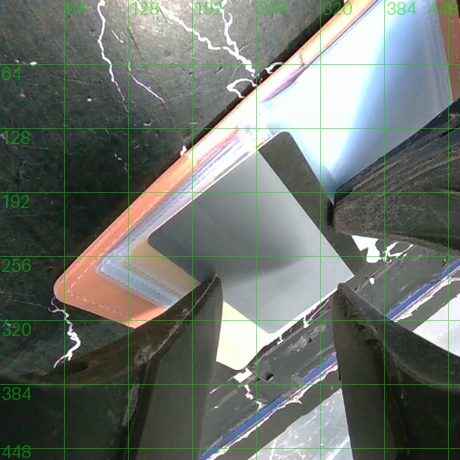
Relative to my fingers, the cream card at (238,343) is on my left.
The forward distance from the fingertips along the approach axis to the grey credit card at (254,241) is one centimetre.
